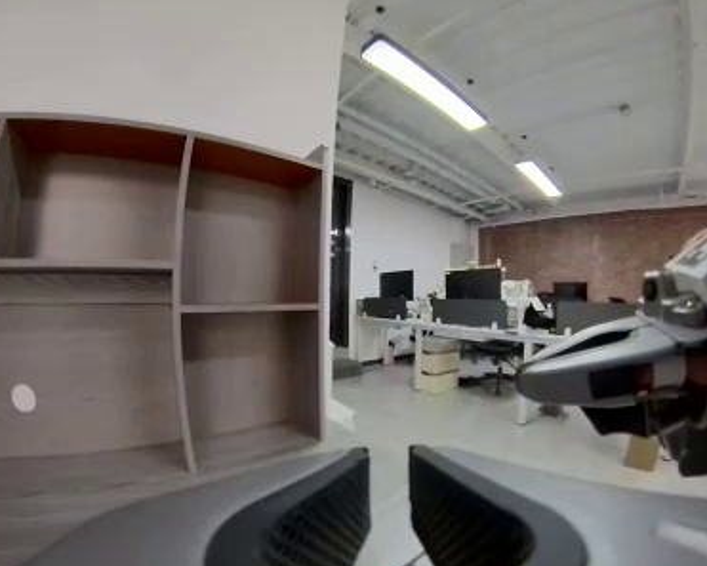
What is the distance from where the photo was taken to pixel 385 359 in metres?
4.319

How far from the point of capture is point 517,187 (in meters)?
4.309

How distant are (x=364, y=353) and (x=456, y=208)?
10.317ft

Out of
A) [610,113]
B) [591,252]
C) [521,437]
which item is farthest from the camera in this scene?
[591,252]

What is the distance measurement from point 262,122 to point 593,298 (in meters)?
5.363

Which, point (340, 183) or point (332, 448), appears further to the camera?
point (340, 183)

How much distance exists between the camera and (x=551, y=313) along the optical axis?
2.130 metres

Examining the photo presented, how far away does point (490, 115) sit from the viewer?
2659 millimetres

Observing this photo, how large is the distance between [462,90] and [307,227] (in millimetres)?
2691

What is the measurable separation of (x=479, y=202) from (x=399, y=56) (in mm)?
4206

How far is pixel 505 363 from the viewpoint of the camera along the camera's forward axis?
3445 mm

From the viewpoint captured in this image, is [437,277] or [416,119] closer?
[416,119]

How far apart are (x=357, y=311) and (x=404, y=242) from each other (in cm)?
147.7

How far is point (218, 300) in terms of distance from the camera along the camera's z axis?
562mm

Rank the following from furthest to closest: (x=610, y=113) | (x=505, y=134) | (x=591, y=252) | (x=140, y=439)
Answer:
(x=591, y=252) → (x=505, y=134) → (x=610, y=113) → (x=140, y=439)

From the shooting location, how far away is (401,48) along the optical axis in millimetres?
1479

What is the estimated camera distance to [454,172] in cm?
396.4

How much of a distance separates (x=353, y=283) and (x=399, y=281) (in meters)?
0.834

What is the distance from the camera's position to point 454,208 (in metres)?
5.091

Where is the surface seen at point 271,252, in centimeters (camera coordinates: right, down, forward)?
(-18.2, -6.9, 63.1)

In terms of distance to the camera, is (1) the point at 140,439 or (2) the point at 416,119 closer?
(1) the point at 140,439

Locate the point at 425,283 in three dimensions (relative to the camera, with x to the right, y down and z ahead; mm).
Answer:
(1282, -10, 4986)

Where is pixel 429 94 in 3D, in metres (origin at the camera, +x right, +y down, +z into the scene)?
(0.527, -1.380, 1.863)
